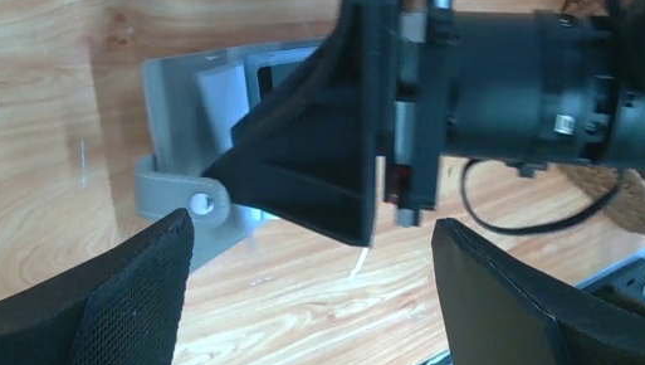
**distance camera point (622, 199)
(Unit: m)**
~0.480 meters

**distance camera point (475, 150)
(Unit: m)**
~0.202 meters

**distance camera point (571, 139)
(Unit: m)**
~0.190 meters

